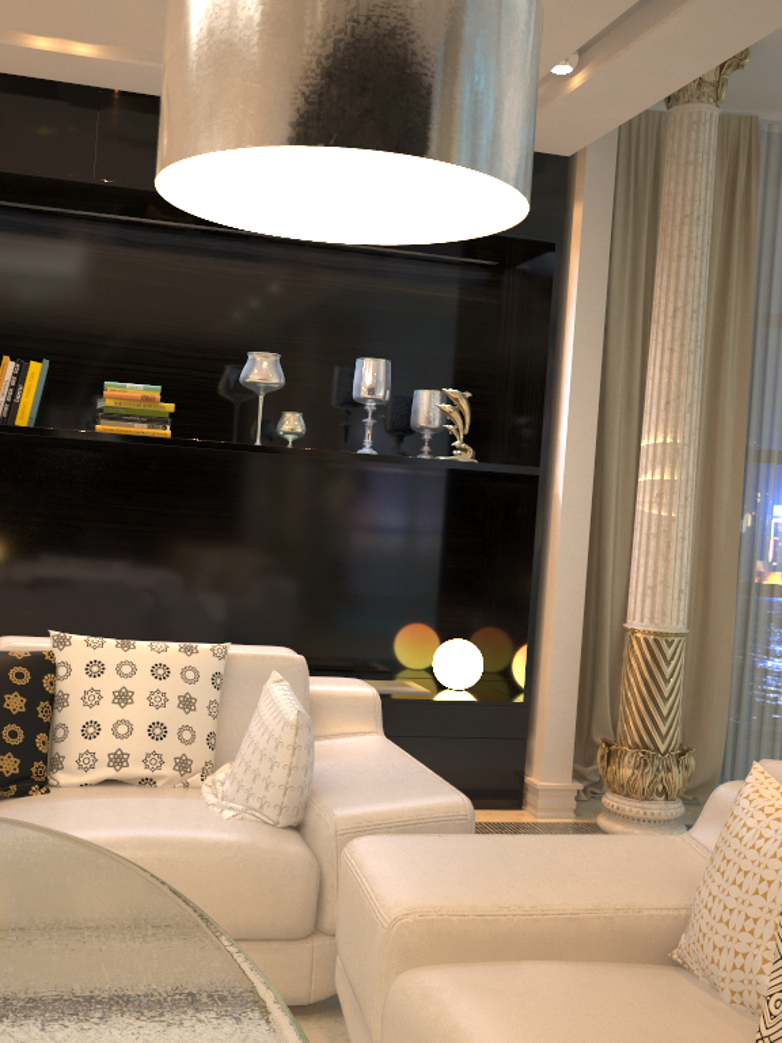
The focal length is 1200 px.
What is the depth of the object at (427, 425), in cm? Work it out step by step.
Endpoints: (427, 389), (427, 458)
Actual size ≈ 29.7 cm
Apparent size = 458 - 389 = 69 px
Distance = focal length * actual size / apparent size = 1200 * 29.7 / 69 = 516.5 cm
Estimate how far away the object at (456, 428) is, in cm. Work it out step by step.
Endpoints: (454, 388), (458, 460)
Actual size ≈ 29.5 cm
Apparent size = sqrt((458 - 454)^2 + (460 - 388)^2) = 72 px
Distance = focal length * actual size / apparent size = 1200 * 29.5 / 72 = 491.7 cm
